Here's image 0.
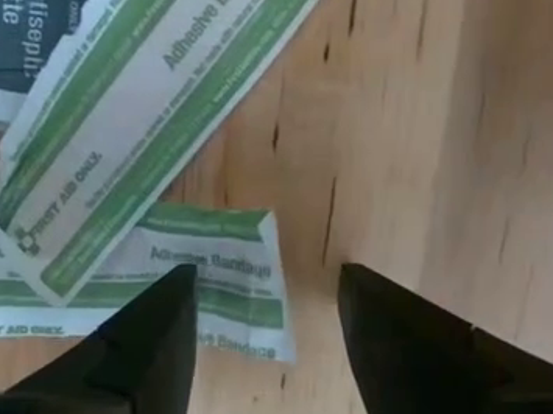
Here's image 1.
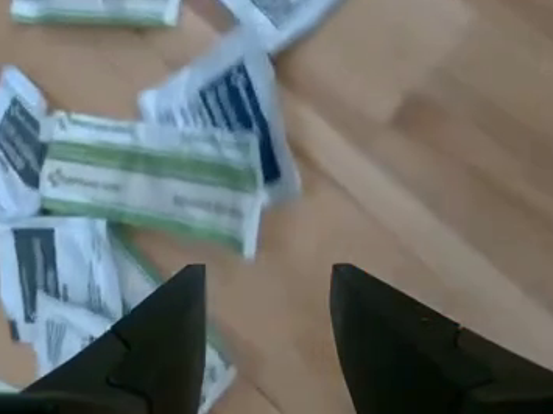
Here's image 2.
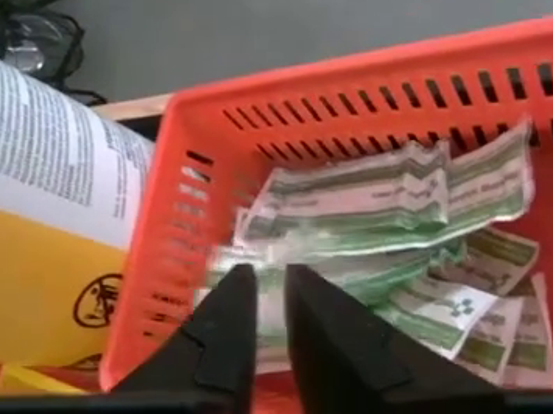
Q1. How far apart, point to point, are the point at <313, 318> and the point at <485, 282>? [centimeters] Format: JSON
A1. {"result_cm": 8.1}

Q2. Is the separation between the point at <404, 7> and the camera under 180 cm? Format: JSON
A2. {"result": true}

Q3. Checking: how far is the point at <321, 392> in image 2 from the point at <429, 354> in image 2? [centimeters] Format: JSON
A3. {"result_cm": 2.1}

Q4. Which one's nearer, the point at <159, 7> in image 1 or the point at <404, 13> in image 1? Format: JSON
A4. {"result": "point at <404, 13> in image 1"}

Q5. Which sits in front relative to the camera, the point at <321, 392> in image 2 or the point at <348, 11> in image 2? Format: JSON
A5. {"result": "point at <321, 392> in image 2"}

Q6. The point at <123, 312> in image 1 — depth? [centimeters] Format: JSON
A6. {"result_cm": 16.4}

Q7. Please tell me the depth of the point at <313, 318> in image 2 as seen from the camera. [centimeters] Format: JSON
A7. {"result_cm": 8.3}

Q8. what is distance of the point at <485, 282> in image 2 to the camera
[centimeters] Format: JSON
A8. {"result_cm": 14.5}

